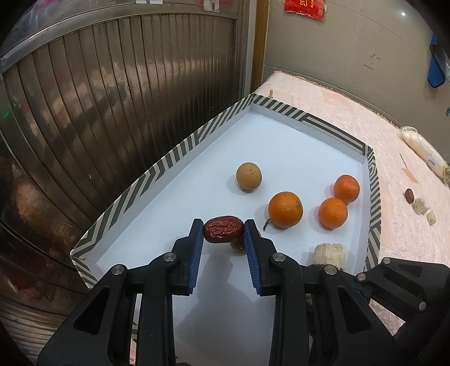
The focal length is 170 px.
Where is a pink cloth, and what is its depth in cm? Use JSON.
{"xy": [351, 113], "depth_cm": 35.1}
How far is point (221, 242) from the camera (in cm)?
11.3
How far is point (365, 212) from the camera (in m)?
0.155
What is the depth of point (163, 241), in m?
0.141
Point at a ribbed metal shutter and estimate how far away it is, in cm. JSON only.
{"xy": [112, 98], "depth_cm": 19.4}
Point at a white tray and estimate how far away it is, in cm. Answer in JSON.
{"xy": [157, 172], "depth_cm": 15.7}
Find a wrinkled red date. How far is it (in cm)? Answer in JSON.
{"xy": [223, 229], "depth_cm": 11.2}
